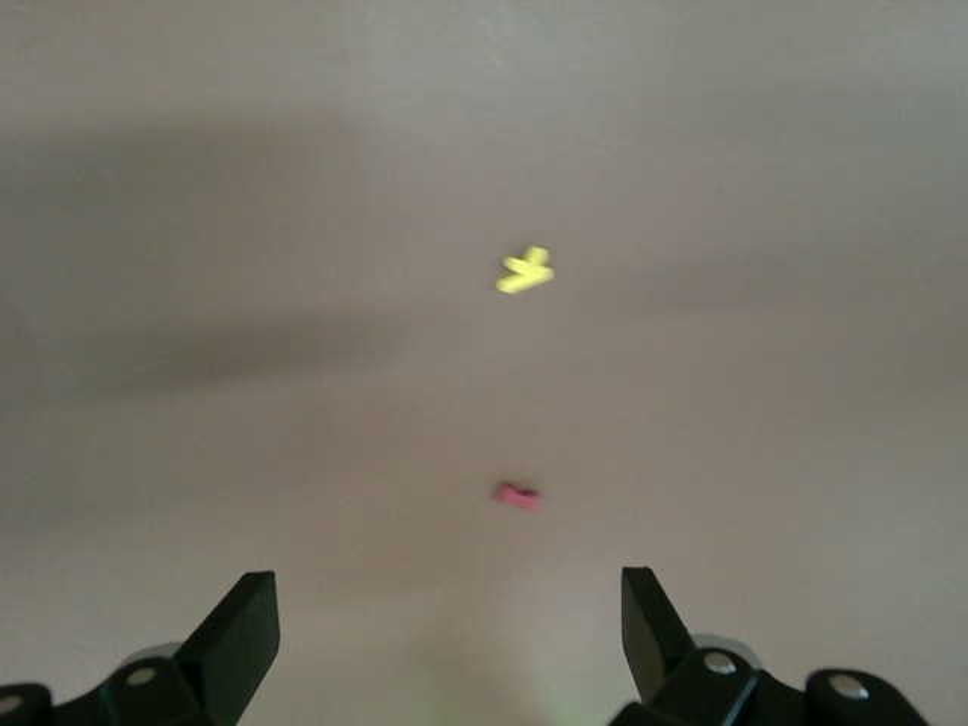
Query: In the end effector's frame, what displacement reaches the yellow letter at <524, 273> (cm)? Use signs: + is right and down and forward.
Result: [4, -9, 23]
